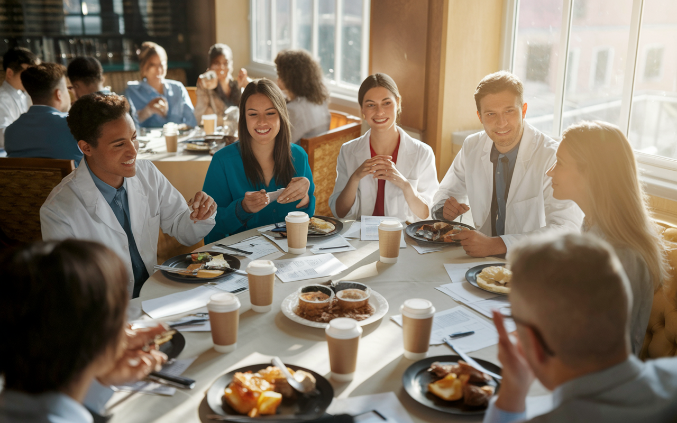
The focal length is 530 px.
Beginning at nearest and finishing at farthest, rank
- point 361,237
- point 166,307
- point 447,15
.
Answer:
point 166,307 → point 361,237 → point 447,15

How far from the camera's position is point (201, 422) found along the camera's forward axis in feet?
3.58

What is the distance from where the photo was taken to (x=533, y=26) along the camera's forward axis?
3.57 metres

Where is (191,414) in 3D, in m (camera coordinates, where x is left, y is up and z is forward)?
(0.31, -0.43, 1.12)

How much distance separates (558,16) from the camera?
3.41 meters

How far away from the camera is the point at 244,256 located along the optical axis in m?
2.04

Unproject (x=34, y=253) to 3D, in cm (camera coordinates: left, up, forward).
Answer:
(48, -7, 84)

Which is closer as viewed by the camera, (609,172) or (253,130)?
(609,172)

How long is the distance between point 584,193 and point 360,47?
13.0ft

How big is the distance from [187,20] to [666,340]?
24.4 ft

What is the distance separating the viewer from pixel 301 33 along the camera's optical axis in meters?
6.42

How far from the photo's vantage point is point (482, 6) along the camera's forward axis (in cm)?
367

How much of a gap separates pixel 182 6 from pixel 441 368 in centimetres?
752

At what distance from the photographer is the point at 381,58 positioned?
14.1 feet

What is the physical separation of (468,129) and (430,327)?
112 inches

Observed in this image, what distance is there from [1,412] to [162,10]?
7.55m

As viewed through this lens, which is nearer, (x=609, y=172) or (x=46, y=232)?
(x=609, y=172)

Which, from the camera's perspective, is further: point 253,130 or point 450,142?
point 450,142

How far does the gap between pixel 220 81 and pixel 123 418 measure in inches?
176

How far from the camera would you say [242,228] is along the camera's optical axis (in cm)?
263

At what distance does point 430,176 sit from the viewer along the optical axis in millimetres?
2941

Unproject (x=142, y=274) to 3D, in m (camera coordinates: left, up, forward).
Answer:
(0.84, -0.27, 2.26)

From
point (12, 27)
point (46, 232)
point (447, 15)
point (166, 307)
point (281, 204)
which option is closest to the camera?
point (166, 307)
